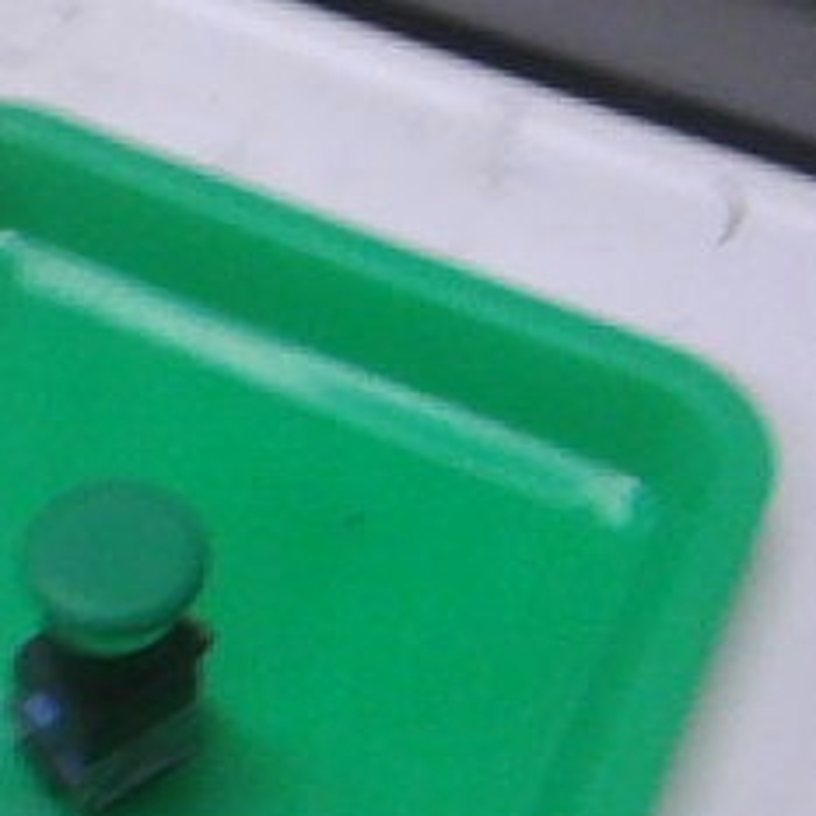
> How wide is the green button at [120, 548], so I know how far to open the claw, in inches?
1.4 in
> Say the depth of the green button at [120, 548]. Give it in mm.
342 mm
